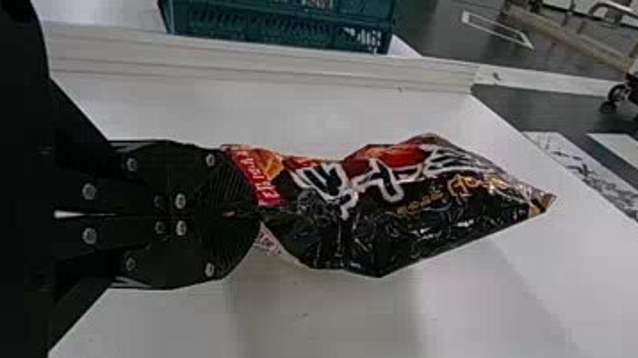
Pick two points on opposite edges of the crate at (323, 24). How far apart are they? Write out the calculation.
Actual span ≈ 29.1 cm
Opposite edges: (166, 26), (392, 26)
Span in the image = 392 − 166 = 226 px
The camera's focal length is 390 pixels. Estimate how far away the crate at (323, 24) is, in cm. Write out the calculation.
Depth = focal length × actual span ÷ span in the image = 390 × 29.1 ÷ 226 = 50.2 cm
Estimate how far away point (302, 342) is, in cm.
21.7
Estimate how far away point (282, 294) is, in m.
0.238
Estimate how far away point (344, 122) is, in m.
0.442
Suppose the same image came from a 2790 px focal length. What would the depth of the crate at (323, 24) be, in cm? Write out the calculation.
Depth = focal length × actual span ÷ span in the image = 2790 × 29.1 ÷ 226 = 359.2 cm
